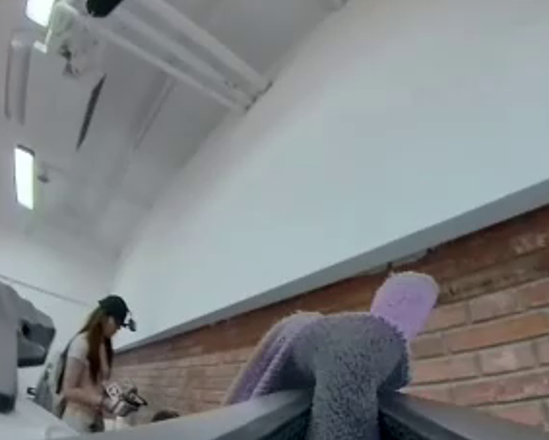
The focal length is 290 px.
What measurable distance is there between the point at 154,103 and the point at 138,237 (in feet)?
5.963

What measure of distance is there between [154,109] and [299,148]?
185.7 centimetres

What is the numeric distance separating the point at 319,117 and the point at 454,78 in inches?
22.77

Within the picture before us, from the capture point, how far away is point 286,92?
1.593 meters

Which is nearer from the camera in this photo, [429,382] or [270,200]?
[429,382]

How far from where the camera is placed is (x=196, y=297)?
1.437 m

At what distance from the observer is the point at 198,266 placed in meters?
1.556

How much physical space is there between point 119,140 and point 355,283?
2.888 meters

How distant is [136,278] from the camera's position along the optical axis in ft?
9.551

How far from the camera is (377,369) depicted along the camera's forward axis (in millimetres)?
85

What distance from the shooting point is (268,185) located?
1256 millimetres

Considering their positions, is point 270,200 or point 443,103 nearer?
point 443,103

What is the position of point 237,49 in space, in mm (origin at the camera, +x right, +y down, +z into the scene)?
(-297, -1204, 1994)

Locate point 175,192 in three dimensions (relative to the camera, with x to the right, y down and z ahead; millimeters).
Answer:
(-921, -256, 2773)

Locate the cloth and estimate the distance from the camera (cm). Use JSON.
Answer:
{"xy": [332, 435], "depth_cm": 7.2}

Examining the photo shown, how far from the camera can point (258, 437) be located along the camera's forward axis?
65mm

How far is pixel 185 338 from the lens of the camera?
1737 mm

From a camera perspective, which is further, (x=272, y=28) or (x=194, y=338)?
(x=272, y=28)
